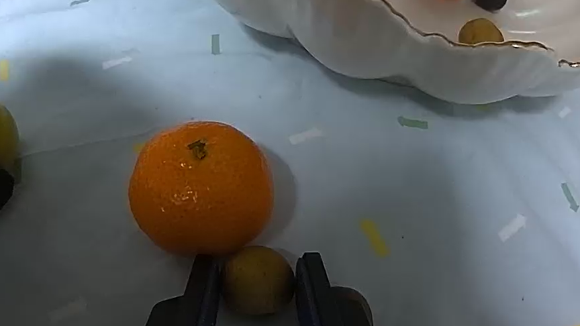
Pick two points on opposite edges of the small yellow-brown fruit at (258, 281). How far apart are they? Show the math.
Real span ≈ 2.1 cm
Edge pixels: (258, 245), (258, 315)
Span in pixels = 315 - 245 = 70 px
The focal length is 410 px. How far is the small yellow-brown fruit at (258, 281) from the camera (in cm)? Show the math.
Distance = focal length · real span / span in pixels = 410 · 2.1 / 70 = 12.3 cm
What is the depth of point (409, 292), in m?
0.132
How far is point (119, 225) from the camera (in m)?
0.141
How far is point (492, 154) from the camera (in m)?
0.170
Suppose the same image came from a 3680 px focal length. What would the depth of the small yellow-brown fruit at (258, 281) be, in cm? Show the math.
Distance = focal length · real span / span in pixels = 3680 · 2.1 / 70 = 110.4 cm
